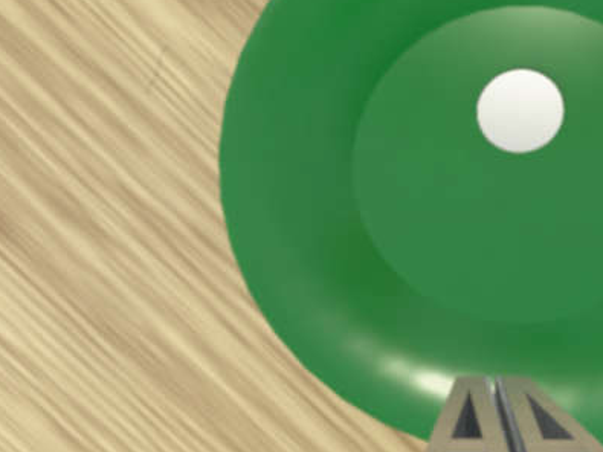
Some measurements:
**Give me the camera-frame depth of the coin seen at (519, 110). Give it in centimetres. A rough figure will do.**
22 centimeters

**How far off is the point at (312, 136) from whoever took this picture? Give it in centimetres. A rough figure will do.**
22 centimeters

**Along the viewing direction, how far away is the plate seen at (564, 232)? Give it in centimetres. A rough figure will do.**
23 centimeters

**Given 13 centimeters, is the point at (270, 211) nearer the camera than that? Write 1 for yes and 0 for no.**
0

